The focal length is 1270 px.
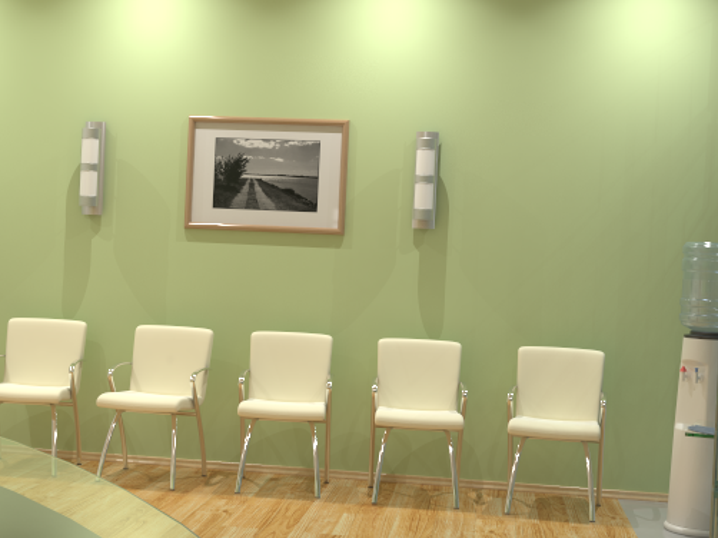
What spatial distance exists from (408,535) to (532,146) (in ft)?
8.47

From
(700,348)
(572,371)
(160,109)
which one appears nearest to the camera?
(700,348)

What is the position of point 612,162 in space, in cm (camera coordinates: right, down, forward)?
(149, -63, 755)

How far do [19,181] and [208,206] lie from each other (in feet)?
4.05

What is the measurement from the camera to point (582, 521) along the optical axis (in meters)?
6.80

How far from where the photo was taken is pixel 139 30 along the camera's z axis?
7854 mm

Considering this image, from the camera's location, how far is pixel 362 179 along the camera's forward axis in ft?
25.3

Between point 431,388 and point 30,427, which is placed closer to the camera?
point 431,388

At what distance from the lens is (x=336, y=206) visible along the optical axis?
7720mm

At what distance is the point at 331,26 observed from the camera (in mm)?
7722

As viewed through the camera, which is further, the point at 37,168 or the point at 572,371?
the point at 37,168

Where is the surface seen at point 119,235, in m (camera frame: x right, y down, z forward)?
(-1.50, -0.21, 7.87)

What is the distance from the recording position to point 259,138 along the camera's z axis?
777cm

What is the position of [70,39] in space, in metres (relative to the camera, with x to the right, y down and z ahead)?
(-1.81, -1.44, 7.90)

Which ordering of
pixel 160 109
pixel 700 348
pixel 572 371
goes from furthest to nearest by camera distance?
pixel 160 109
pixel 572 371
pixel 700 348

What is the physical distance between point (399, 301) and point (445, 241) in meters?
0.45

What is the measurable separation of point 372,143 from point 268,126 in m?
0.65

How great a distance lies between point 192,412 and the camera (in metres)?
7.36

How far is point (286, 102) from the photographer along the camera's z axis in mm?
7753

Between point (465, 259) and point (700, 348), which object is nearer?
point (700, 348)

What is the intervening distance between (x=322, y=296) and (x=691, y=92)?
97.6 inches

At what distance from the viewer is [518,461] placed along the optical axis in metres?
6.96

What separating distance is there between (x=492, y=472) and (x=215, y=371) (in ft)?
5.89
